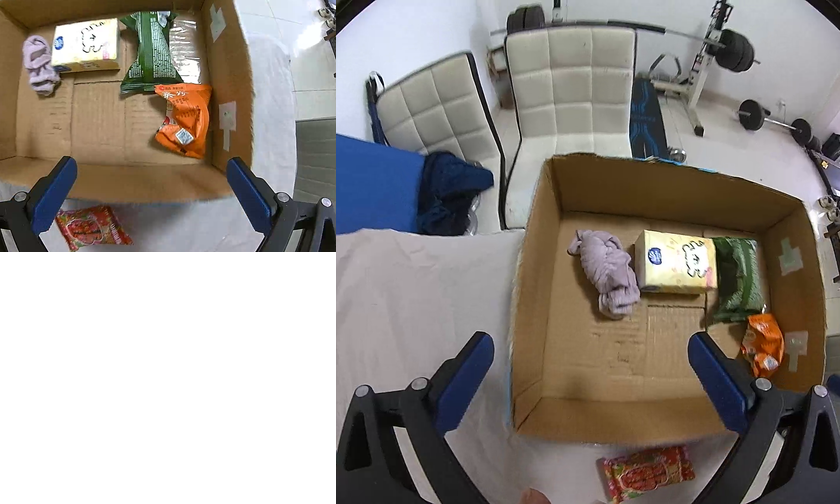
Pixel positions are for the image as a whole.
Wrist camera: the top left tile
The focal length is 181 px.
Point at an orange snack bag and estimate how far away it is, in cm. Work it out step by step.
Pixel: (184, 118)
Endpoints: (179, 154), (183, 82)
Apparent span = √((183 − 179)² + (154 − 82)²) = 72 px
Physical span ≈ 8.7 cm
Distance = focal length × physical span ÷ apparent span = 181 × 8.7 ÷ 72 = 21.9 cm
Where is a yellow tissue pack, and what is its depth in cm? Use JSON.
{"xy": [86, 48], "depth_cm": 20.9}
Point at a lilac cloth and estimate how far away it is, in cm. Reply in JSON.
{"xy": [39, 67], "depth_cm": 21.0}
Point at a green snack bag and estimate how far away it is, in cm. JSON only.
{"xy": [152, 54], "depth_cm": 20.1}
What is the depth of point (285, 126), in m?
0.24
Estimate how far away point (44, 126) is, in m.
0.24
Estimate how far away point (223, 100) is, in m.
0.20
